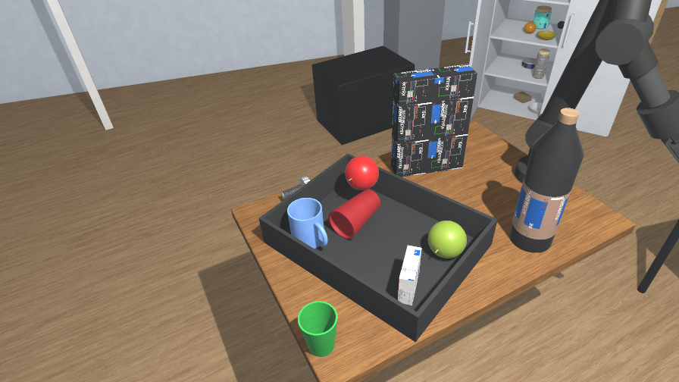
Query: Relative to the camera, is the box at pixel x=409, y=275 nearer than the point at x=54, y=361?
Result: Yes
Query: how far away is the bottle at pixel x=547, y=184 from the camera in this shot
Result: 82.4 centimeters
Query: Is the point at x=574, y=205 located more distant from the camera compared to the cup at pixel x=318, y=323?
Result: Yes
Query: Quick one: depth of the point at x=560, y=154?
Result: 78.6 centimeters
